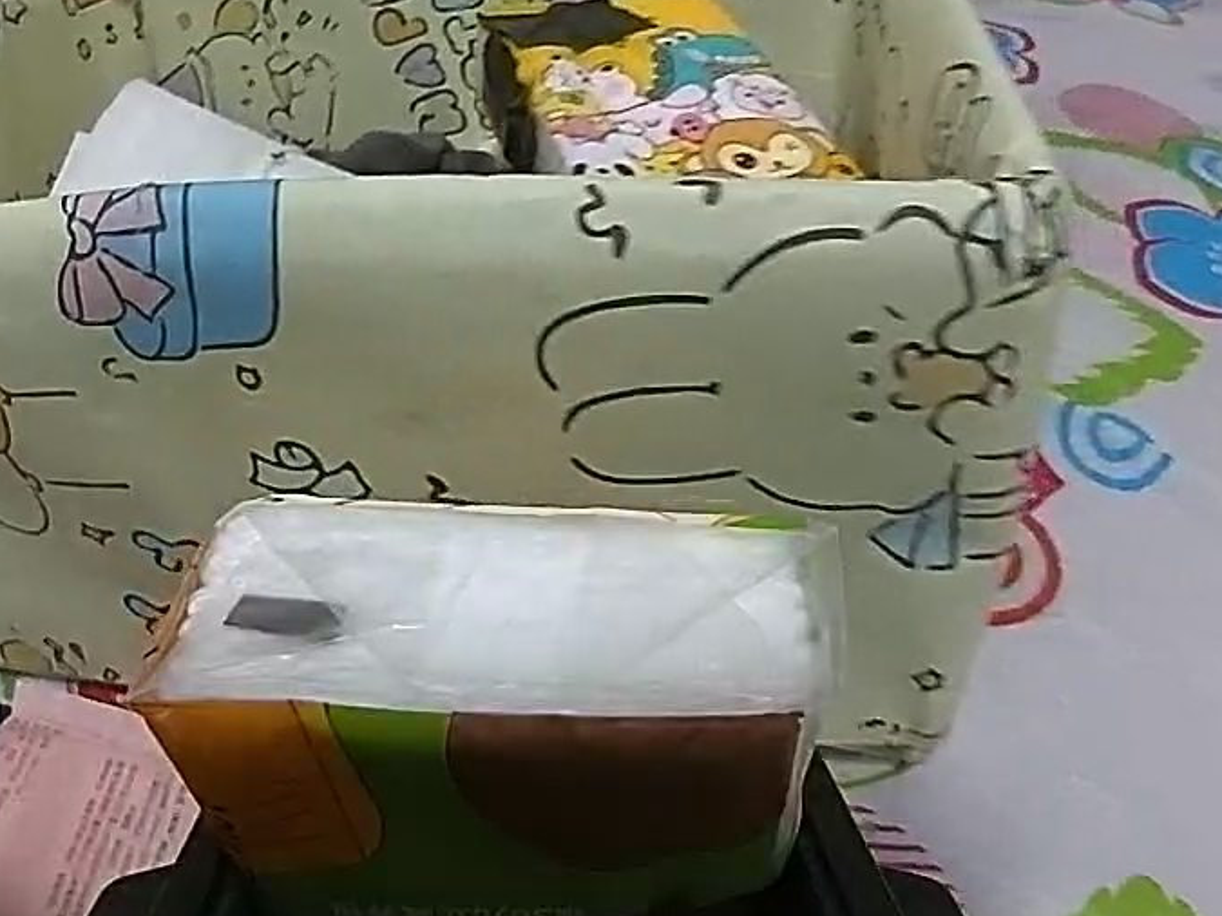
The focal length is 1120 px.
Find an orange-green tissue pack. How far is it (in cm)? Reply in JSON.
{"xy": [496, 761], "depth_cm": 7.9}
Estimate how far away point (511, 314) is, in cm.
10.8
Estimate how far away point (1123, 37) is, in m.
0.38
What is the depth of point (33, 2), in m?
0.21
